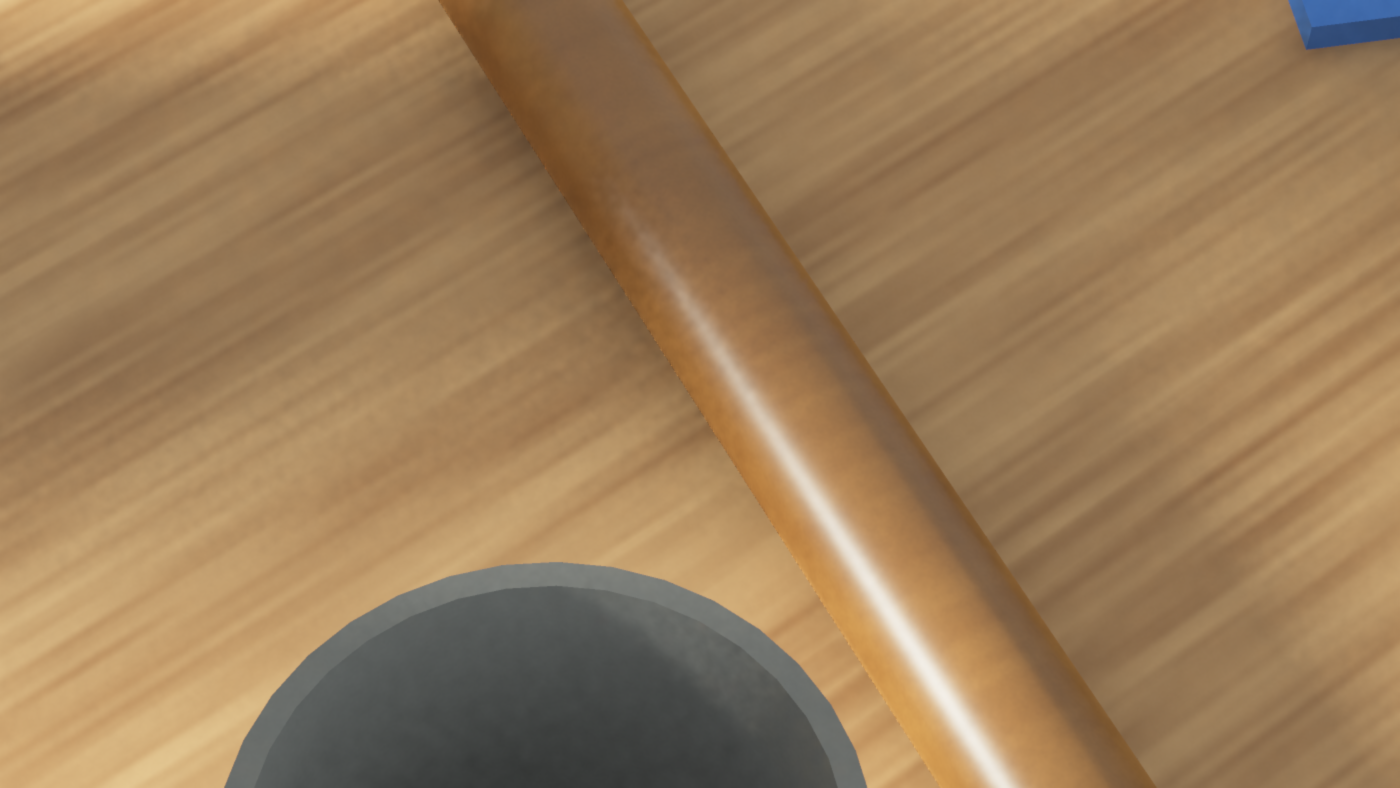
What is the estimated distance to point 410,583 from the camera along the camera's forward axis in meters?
0.48

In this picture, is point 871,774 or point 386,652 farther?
point 871,774

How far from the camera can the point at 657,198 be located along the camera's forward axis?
0.49 metres

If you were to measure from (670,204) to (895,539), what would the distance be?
6.7 centimetres

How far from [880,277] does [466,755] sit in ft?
0.54

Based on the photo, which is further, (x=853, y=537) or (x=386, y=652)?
(x=853, y=537)

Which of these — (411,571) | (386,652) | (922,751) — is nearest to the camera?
(386,652)

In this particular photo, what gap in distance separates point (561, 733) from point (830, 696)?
0.11 metres

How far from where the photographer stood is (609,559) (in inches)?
19.10

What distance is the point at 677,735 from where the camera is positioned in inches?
14.44

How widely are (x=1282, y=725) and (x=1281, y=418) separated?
53 millimetres

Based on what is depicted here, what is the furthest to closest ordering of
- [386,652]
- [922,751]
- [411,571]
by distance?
[411,571] → [922,751] → [386,652]

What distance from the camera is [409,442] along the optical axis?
49.7 cm

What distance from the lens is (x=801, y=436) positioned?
1.539ft

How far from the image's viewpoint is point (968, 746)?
44.4 centimetres

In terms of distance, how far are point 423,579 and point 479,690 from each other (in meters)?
0.12

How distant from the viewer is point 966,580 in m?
0.45

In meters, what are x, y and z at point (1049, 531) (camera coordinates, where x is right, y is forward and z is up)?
(0.052, 0.489, -0.021)

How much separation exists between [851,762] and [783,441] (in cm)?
13.5

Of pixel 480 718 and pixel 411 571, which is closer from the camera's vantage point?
pixel 480 718

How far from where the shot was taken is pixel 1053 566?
1.593 ft

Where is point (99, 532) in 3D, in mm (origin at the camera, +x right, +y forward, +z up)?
(-89, 487, -21)

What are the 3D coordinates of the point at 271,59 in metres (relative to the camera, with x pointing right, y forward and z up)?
(-0.071, 0.539, 0.055)
